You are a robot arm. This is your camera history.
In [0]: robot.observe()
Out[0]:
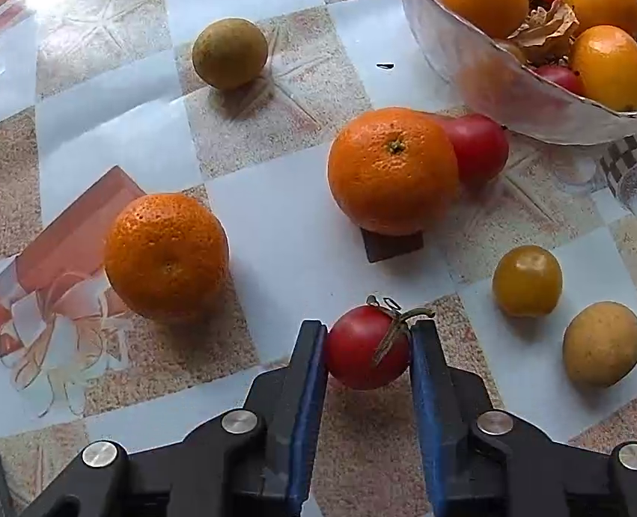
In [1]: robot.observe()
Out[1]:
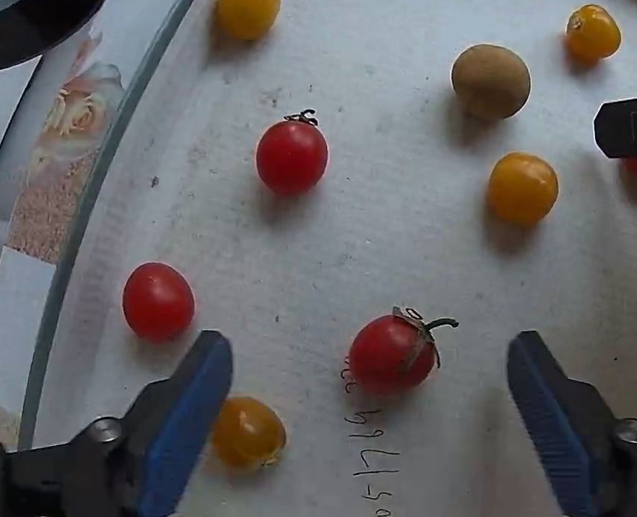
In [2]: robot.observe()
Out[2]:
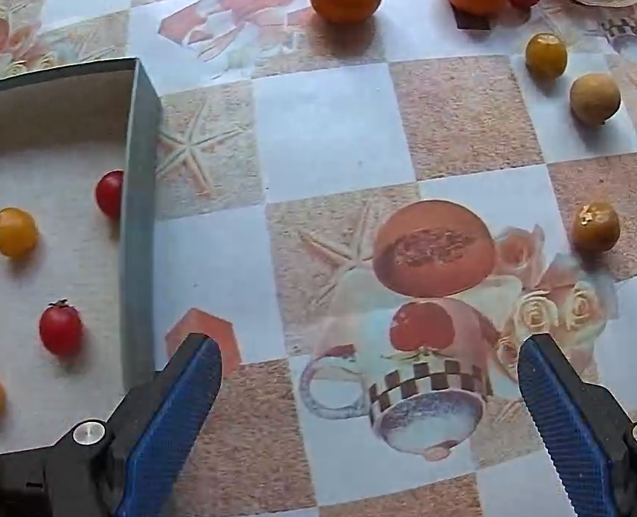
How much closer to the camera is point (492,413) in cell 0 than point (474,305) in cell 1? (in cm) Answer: 5.4 centimeters
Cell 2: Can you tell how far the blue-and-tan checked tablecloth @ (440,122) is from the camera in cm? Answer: 19.8 centimeters
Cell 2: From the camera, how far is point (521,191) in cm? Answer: 19.1 centimeters
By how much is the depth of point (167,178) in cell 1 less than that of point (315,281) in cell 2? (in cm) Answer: 3.5 centimeters
